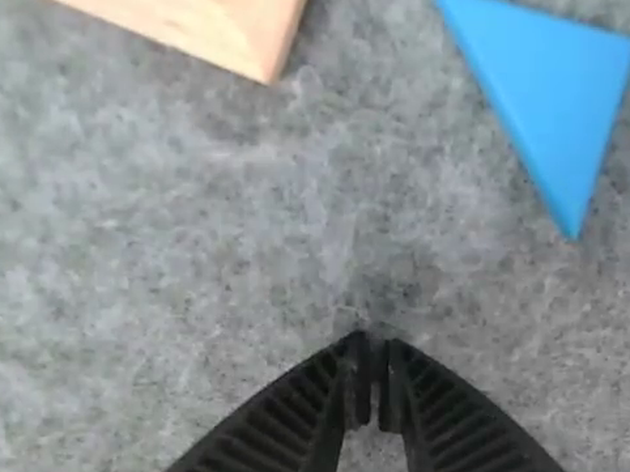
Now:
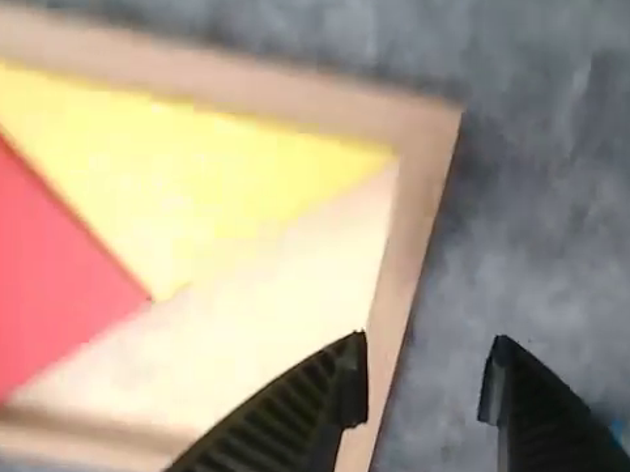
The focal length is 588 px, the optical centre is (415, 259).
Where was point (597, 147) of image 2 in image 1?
out of view
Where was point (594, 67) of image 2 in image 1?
out of view
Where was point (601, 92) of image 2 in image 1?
out of view
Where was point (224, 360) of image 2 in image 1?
out of view
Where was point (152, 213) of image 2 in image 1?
out of view
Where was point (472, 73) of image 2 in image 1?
out of view
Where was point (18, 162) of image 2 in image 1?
out of view
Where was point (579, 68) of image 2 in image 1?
out of view
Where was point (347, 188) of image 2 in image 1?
out of view
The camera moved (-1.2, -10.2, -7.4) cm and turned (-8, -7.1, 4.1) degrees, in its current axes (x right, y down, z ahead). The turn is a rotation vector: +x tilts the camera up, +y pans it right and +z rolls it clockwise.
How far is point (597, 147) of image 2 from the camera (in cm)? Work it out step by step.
Same point in image 1: out of view, so can't triangulate
Estimated depth ≈ 13.4 cm
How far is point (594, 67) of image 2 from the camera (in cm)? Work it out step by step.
Same point in image 1: out of view, so can't triangulate
Estimated depth ≈ 12.6 cm
